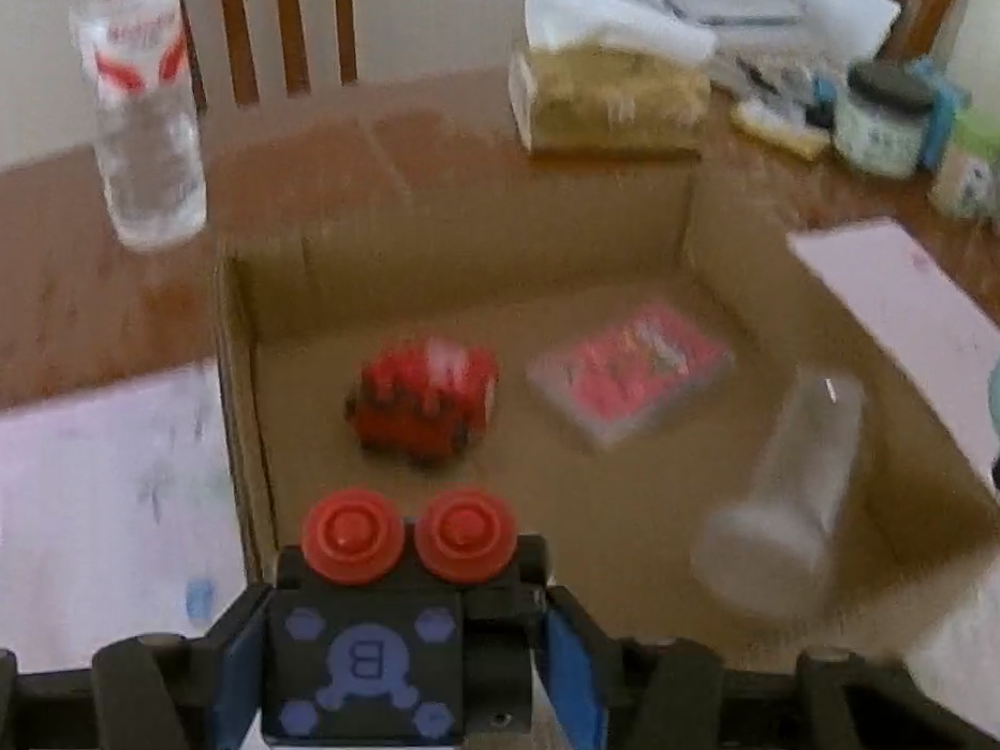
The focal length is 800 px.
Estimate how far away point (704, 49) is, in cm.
44.2
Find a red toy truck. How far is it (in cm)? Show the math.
Pixel: (421, 401)
Edge pixels: (357, 382), (490, 416)
Span in pixels = sqrt((490 - 357)**2 + (416 - 382)**2) = 137 px
Real span ~ 5.5 cm
Distance from the camera = focal length * real span / span in pixels = 800 * 5.5 / 137 = 32.1 cm
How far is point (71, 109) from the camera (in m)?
1.10
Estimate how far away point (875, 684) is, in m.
0.08
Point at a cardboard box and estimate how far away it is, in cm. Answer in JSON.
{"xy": [528, 265], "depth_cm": 38.9}
